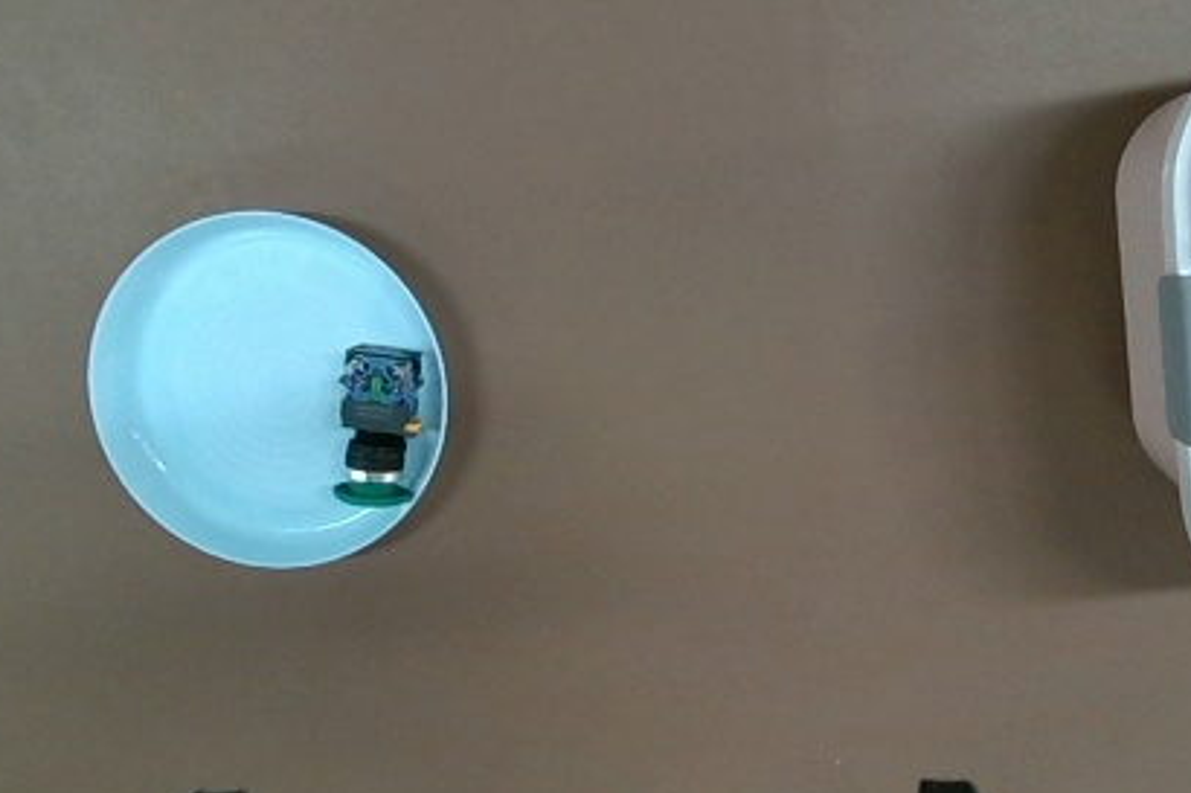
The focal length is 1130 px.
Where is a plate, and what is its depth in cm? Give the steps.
Position in the image: (225, 332)
Opposite edges: (267, 213), (267, 564)
Span in pixels = 564 - 213 = 351 px
Actual span ≈ 18.2 cm
Distance = focal length * actual span / span in pixels = 1130 * 18.2 / 351 = 58.6 cm
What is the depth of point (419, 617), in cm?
60.8
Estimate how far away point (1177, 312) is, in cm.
41.1
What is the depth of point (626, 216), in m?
0.562
